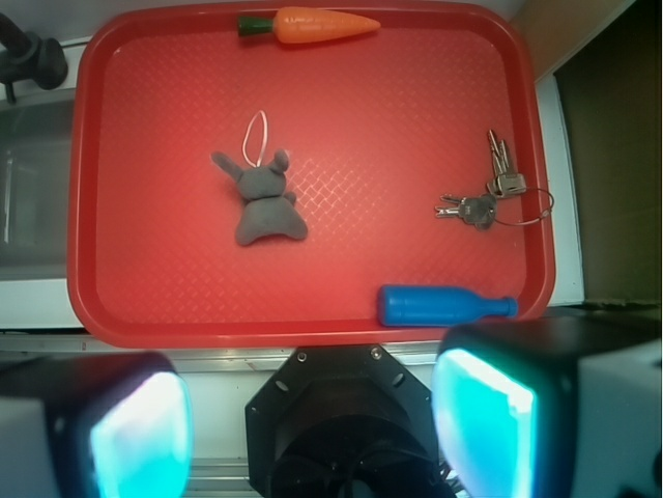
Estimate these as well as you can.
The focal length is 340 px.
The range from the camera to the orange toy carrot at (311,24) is 29 centimetres.
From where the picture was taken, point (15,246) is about 28 centimetres away.
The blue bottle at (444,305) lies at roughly 26 centimetres from the camera.
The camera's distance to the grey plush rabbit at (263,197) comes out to 27 centimetres.
